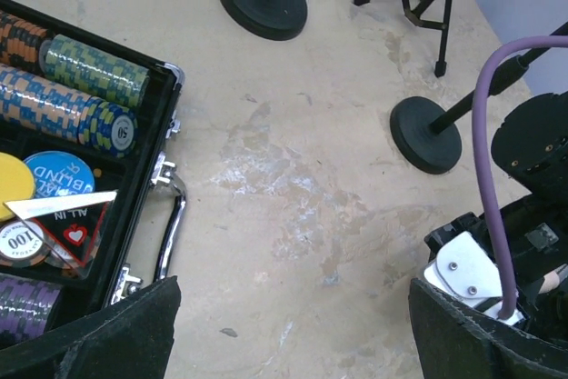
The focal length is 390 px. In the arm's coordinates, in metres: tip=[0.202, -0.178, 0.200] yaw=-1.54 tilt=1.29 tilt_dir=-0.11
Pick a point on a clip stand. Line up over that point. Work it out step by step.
Clip stand: pixel (273, 18)
Spot straight below the gripper: (197, 341)
Offset right in the image ≈ 0.037 m
Offset up in the image ≈ 0.357 m
Image right, in the arm's axes = (cos(yaw), sin(yaw)) = (cos(-1.54), sin(-1.54)) = (0.031, -1.000)
Image up, in the arm's axes = (-sin(yaw), cos(yaw)) = (1.000, 0.031)
Move = offset right · image right + offset up · image up = 0.037 · (0.031, -1.000) + 0.357 · (1.000, 0.031) = (0.358, -0.026) m
Target = tip + move = (0.202, -0.178) + (0.358, -0.026) = (0.560, -0.204) m
Distance to move = √(0.358² + (-0.026)²) = 0.359 m
Lined up before the move (within 0.02 m)? 0.359 ≥ 0.02, so no
